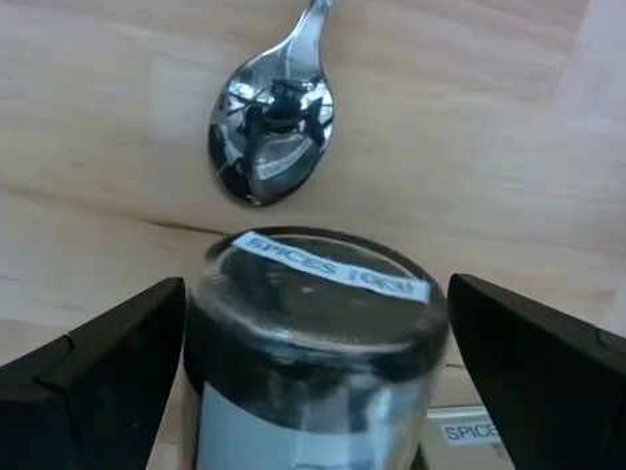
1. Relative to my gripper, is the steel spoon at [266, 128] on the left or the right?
left
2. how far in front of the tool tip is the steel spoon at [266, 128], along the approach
20 mm
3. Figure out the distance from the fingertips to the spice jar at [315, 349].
34 mm
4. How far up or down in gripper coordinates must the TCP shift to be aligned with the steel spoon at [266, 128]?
40 mm up
